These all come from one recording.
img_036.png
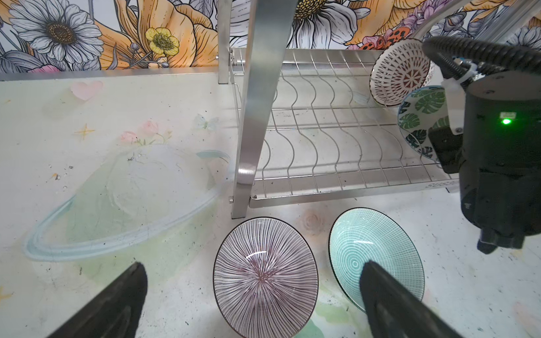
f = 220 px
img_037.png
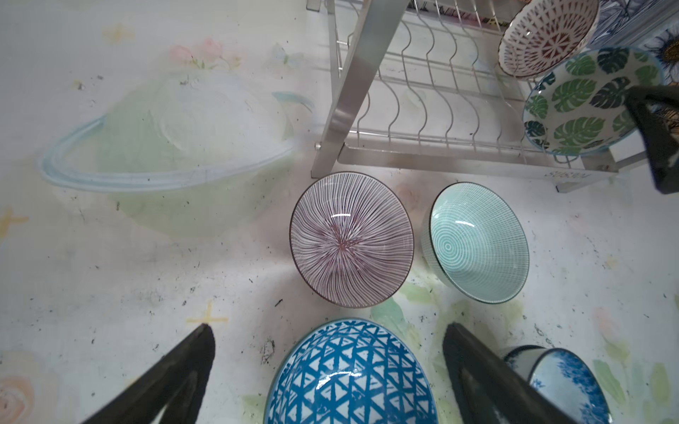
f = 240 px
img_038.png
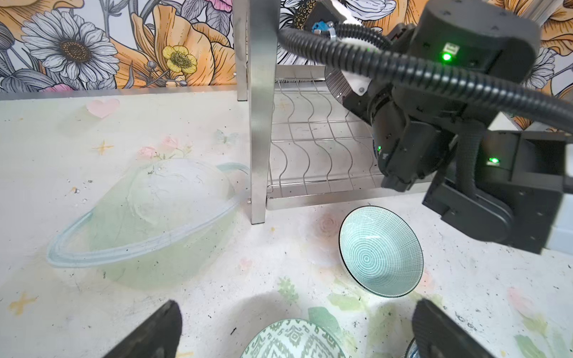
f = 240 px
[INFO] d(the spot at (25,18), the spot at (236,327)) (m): 0.543
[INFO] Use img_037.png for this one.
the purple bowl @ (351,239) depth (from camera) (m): 0.255
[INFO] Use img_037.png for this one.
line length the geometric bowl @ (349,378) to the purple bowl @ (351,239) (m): 0.118
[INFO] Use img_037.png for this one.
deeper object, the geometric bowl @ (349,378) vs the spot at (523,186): spot at (523,186)
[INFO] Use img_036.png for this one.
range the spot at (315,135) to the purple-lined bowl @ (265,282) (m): 0.250
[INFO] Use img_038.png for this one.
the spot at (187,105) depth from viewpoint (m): 0.486
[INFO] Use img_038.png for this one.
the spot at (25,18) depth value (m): 0.398
